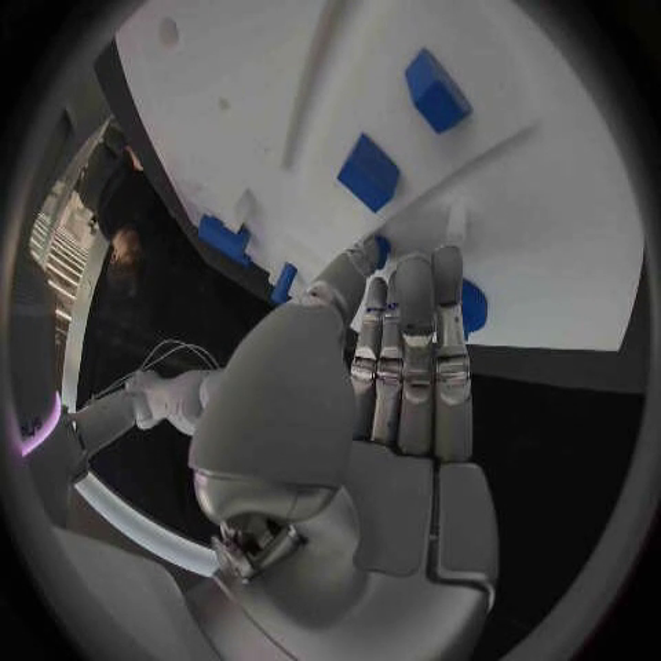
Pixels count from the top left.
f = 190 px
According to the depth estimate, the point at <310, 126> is 70 millimetres from the camera.
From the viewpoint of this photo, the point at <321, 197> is 108 millimetres away.
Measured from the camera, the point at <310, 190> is 107 millimetres away.
